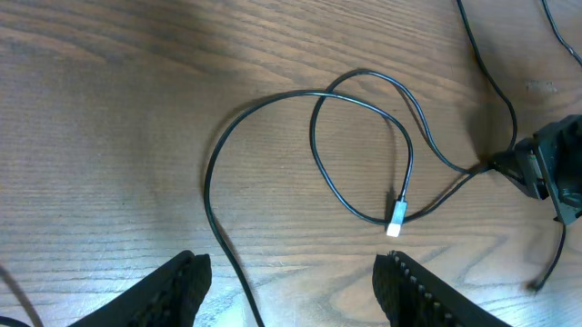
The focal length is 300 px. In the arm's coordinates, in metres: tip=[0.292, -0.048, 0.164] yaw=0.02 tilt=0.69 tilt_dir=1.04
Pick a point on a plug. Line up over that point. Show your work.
Plug: at (393, 232)
Going straight down, the gripper lands at: (211, 224)
Offset right in the image ≈ 0.197 m
Offset up in the image ≈ -0.013 m
Image right, in the arm's axes = (cos(yaw), sin(yaw)) = (cos(0.02), sin(0.02)) = (1.000, 0.020)
Image up, in the arm's axes = (-sin(yaw), cos(yaw)) = (-0.020, 1.000)
Move = offset right × image right + offset up × image up = 0.197 × (1.000, 0.020) + (-0.013) × (-0.020, 1.000) = (0.197, -0.009) m
New position = tip + move = (0.292, -0.048) + (0.197, -0.009) = (0.489, -0.057) m
Length of the move = √(0.197² + (-0.009)²) = 0.197 m
Lined up to begin with (within 0.02 m)? 0.197 ≥ 0.02, so no
